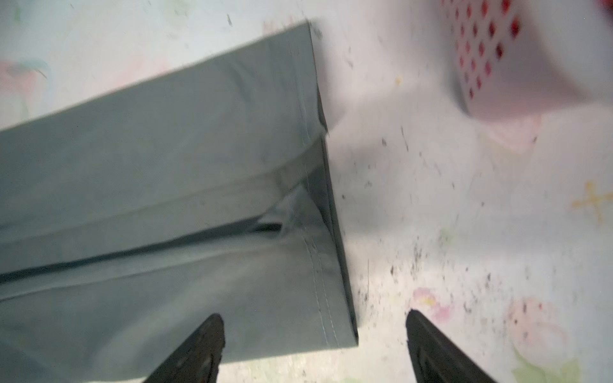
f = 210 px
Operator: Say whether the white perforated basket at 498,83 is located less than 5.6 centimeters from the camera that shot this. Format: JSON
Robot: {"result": false}
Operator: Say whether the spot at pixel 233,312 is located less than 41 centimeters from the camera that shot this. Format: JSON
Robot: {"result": true}
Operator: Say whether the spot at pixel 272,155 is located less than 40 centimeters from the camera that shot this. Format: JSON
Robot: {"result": true}
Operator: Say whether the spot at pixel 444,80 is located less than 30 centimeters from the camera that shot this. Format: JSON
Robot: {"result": true}
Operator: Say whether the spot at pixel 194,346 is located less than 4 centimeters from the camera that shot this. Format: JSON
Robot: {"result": false}
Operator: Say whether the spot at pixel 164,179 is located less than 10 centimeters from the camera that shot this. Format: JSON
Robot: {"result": false}
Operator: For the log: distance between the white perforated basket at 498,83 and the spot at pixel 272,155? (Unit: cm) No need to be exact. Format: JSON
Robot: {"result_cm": 14}
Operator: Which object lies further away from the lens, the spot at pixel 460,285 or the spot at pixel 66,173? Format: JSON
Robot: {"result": "spot at pixel 66,173"}
